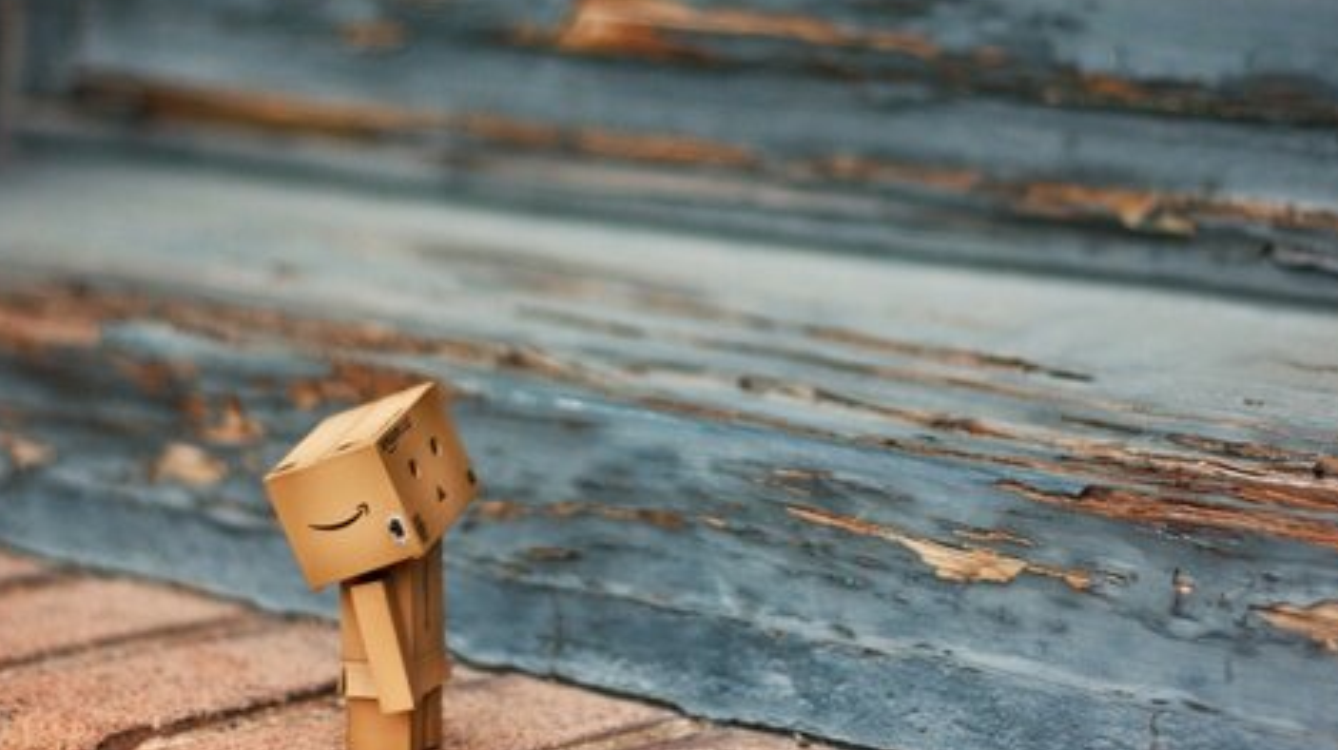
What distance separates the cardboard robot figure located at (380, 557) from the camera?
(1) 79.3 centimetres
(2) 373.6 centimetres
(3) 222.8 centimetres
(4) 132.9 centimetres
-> 1
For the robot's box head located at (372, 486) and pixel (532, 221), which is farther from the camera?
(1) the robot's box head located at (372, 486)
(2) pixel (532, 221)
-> 2
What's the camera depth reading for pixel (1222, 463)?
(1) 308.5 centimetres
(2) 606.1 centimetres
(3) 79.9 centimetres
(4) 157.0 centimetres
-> 3
